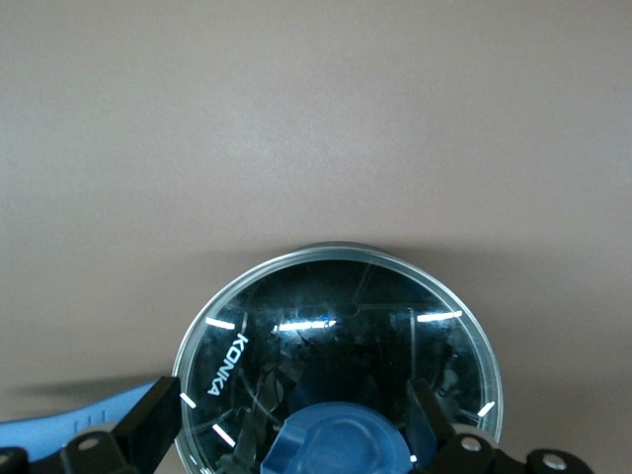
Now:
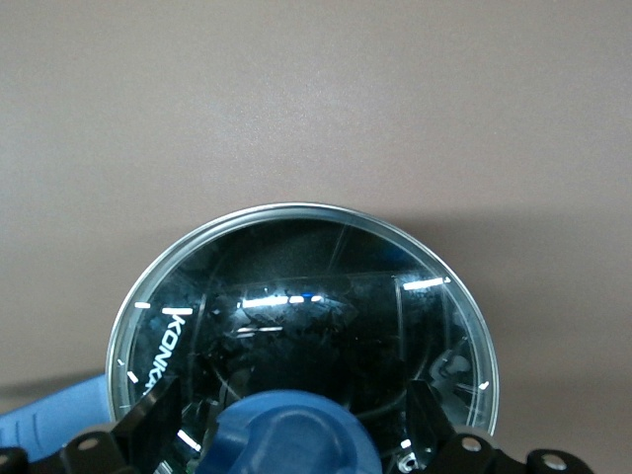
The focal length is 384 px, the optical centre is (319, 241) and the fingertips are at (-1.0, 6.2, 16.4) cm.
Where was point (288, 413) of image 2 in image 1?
[338, 421]
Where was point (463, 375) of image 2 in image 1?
[472, 390]
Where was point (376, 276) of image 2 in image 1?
[395, 305]
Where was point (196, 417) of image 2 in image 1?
[236, 420]
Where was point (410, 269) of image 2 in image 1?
[425, 299]
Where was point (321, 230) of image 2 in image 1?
[350, 265]
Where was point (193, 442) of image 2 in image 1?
[230, 440]
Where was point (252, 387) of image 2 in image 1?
[302, 398]
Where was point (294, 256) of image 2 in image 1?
[327, 285]
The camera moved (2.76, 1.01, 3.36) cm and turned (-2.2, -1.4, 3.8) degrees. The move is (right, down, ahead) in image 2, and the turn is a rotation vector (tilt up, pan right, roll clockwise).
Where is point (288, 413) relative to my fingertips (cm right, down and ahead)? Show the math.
In image 1: (338, 421)
Lens distortion: small
With the camera's turn undone = (338, 421) rotated by (2.2, 1.4, -3.8) degrees = (358, 402)
Parallax in x = 358 − 288 = 70 px
Pixels from centre = 358 − 319 = 39 px
Depth = (focal length × move right − pixels from centre × move ahead) / parallax = (384 × 2.76 − 39 × 3.36) / 70 = (1059.84 − 131.04) / 70 = 928.8 / 70 = 13.3 cm
Right of the camera = (x − centre x) × depth / focal length = (288 − 319) × 13.3 / 384 = -1.1 cm
Down from the camera = (y − centre y) × depth / focal length = (413 − 241) × 13.3 / 384 = 6.0 cm
Offset = (right, down, depth) − fingertips = (-1.1, 6.0, 13.3) − (-1.0, 6.2, 16.4) = (-0.1, -0.2, -3.1) cm
Between the fingers? maybe
